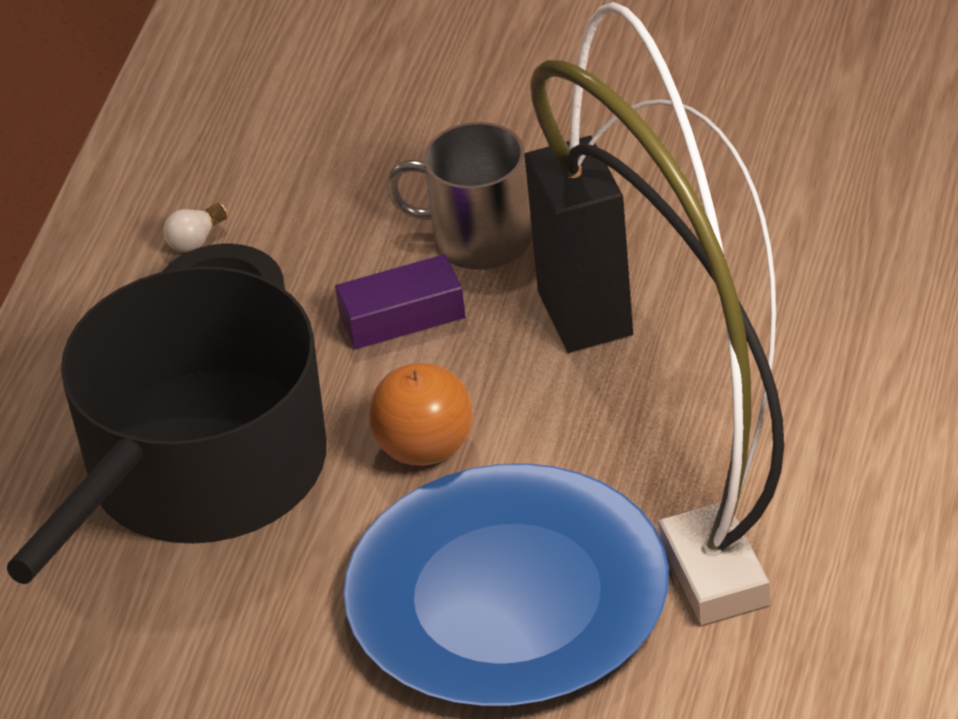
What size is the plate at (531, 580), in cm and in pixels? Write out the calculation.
Actual size ≈ 24.8 cm
Endpoints: (345, 608), (666, 560)
Size in the image = √((666 − 345)² + (608 − 560)²) = 325 px
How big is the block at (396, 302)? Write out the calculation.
Actual size ≈ 10.1 cm
Endpoints: (342, 318), (460, 284)
Size in the image = √((460 − 342)² + (318 − 284)²) = 123 px
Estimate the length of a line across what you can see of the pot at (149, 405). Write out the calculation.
Actual size ≈ 21.6 cm
Endpoints: (123, 287), (180, 542)
Size in the image = √((180 − 123)² + (542 − 287)²) = 261 px
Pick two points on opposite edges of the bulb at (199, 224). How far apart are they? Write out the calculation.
Actual size ≈ 5.9 cm
Endpoints: (165, 237), (227, 214)
Size in the image = √((227 − 165)² + (237 − 214)²) = 66 px
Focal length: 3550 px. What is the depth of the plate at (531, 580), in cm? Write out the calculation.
Depth = focal length × actual size / size in the image = 3550 × 24.8 / 325 = 270.9 cm
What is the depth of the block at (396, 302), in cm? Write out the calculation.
Depth = focal length × actual size / size in the image = 3550 × 10.1 / 123 = 291.5 cm
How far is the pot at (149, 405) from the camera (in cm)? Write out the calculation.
Depth = focal length × actual size / size in the image = 3550 × 21.6 / 261 = 293.8 cm
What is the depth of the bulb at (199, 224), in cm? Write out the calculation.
Depth = focal length × actual size / size in the image = 3550 × 5.9 / 66 = 317.3 cm
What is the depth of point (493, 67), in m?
3.186
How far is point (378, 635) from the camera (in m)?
2.691
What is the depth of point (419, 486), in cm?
281.9
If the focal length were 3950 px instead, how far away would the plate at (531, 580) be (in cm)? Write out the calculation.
Depth = focal length × actual size / size in the image = 3950 × 24.8 / 325 = 301.4 cm
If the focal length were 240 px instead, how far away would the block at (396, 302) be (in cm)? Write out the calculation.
Depth = focal length × actual size / size in the image = 240 × 10.1 / 123 = 19.7 cm
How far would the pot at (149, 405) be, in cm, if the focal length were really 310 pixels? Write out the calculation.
Depth = focal length × actual size / size in the image = 310 × 21.6 / 261 = 25.7 cm
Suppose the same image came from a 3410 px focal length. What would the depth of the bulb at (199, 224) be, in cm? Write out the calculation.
Depth = focal length × actual size / size in the image = 3410 × 5.9 / 66 = 304.8 cm
